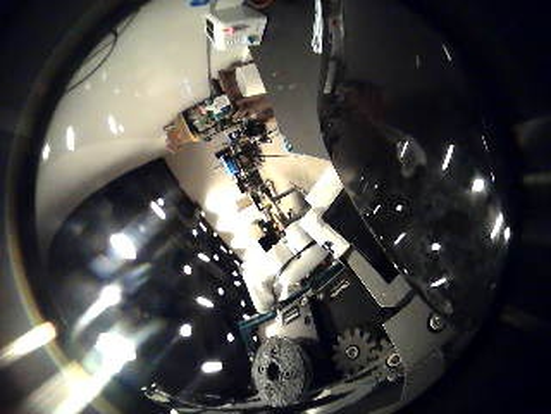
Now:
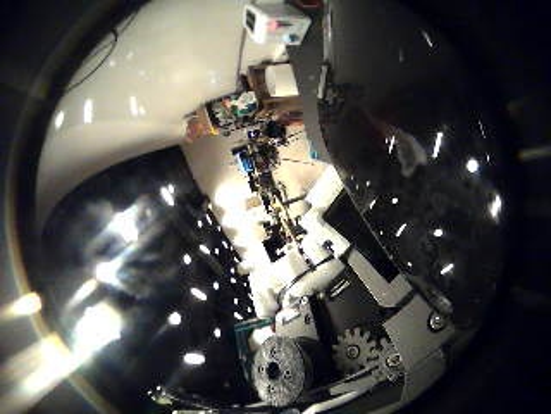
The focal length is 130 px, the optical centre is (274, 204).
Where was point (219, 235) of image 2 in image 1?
[216, 241]
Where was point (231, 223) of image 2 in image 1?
[226, 227]
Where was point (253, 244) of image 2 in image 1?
[251, 244]
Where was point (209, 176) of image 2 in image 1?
[197, 184]
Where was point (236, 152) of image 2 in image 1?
[220, 156]
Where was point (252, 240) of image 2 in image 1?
[249, 240]
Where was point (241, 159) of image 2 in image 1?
[226, 162]
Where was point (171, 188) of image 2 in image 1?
[161, 202]
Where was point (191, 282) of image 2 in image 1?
[196, 291]
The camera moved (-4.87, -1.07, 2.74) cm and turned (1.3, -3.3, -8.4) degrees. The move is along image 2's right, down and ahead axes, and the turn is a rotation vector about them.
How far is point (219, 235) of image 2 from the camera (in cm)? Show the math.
Match in image 1: (216, 241)
Lens distortion: small
Corrected for the turn = (216, 241) rotated by (-1.3, 3.3, 8.4) degrees = (220, 235)
Disparity in x = 220 - 219 = 1 px, too small to triangulate
Estimated depth ~ 600.1 cm
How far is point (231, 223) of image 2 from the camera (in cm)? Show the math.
Match in image 1: (226, 227)
Lens distortion: small
Corrected for the turn = (226, 227) rotated by (-1.3, 3.3, 8.4) degrees = (231, 223)
Disparity in x = 231 - 231 = 0 px, too small to triangulate
Estimated depth ~ 628.0 cm
